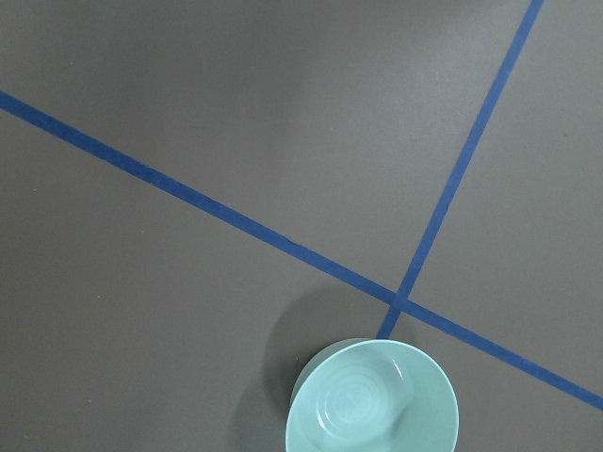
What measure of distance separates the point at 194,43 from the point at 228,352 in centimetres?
21.7

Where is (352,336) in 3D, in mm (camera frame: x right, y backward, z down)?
(39, -329, 82)

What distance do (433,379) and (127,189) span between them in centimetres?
24.7

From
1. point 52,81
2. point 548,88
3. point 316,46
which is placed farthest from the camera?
point 548,88

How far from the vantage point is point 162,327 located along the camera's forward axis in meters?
0.303

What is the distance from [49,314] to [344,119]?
0.800ft

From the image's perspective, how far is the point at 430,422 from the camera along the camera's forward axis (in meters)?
0.315

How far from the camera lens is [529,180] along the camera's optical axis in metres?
0.353

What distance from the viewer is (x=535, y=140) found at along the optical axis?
35.4cm

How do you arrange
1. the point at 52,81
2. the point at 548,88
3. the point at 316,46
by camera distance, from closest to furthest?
the point at 52,81, the point at 316,46, the point at 548,88

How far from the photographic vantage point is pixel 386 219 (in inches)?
13.03

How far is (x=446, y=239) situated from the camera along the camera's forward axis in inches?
13.41

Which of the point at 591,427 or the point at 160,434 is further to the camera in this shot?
the point at 591,427

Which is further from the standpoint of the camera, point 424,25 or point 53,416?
point 424,25

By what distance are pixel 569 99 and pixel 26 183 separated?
41.4 cm

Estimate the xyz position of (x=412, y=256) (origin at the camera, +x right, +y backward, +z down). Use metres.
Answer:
(0.085, -0.336, 0.022)

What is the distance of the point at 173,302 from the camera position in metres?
0.303

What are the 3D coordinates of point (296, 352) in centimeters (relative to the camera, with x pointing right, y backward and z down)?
(-0.4, -32.0, 9.1)

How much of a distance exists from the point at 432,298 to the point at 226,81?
0.223m

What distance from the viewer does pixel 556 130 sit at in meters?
0.357

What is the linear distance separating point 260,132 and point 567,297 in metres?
0.285

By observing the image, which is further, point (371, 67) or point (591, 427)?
point (591, 427)

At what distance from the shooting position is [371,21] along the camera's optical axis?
0.325 metres
